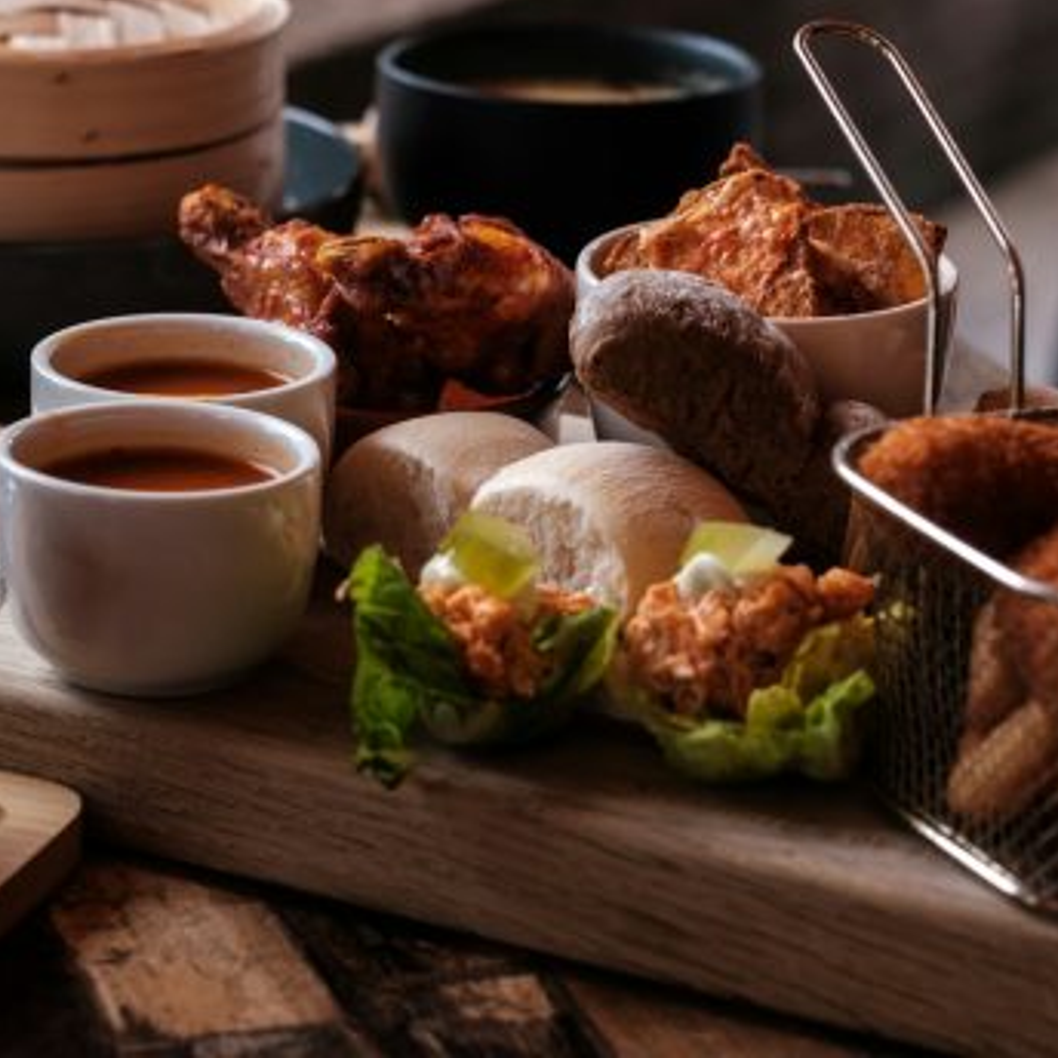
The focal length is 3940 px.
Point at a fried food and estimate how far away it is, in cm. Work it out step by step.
Location: (395, 296)
Opposite edges: (179, 235), (564, 339)
Apparent span = √((564 - 179)² + (339 - 235)²) = 399 px
Physical span ≈ 10.7 cm
Depth = focal length · physical span / apparent span = 3940 · 10.7 / 399 = 105.7 cm
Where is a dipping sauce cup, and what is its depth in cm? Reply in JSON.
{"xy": [155, 539], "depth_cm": 91.8}
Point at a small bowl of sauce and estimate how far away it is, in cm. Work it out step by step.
Location: (558, 124)
Opposite edges: (376, 133), (758, 112)
Apparent span = √((758 - 376)² + (133 - 112)²) = 383 px
Physical span ≈ 12.1 cm
Depth = focal length · physical span / apparent span = 3940 · 12.1 / 383 = 124.5 cm
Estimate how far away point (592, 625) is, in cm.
90.7
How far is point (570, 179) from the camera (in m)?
1.235
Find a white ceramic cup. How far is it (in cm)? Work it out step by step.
Location: (828, 346)
Opposite edges: (579, 296), (948, 352)
Apparent span = √((948 - 579)² + (352 - 296)²) = 373 px
Physical span ≈ 9.5 cm
Depth = focal length · physical span / apparent span = 3940 · 9.5 / 373 = 100.3 cm
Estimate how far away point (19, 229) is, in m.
1.178
